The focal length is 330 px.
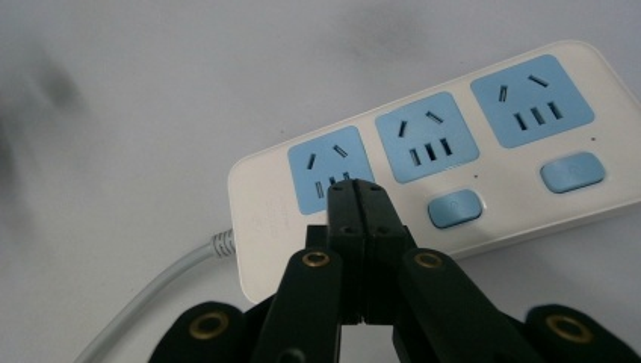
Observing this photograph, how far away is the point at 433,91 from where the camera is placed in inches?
5.61

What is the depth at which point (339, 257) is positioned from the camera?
0.228ft

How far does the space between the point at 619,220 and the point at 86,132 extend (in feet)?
1.065

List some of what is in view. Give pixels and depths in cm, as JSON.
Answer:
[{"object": "switch button", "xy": [455, 209], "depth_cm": 12.2}]

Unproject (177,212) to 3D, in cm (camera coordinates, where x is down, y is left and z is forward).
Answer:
(1.9, 8.5, 19.7)

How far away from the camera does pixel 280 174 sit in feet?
0.494

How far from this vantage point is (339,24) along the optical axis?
0.209 m

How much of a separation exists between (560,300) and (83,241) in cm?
26.2

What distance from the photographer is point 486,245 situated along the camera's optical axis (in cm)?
11.9

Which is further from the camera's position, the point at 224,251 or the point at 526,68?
the point at 224,251

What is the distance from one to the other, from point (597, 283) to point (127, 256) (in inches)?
9.23

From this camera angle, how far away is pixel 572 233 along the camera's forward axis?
0.133m

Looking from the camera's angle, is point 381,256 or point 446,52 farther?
point 446,52

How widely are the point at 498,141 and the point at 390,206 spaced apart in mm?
69

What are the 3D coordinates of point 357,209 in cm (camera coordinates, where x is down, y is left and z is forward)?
(0.7, -1.0, 8.5)

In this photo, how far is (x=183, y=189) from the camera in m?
0.201

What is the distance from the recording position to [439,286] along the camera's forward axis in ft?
0.200
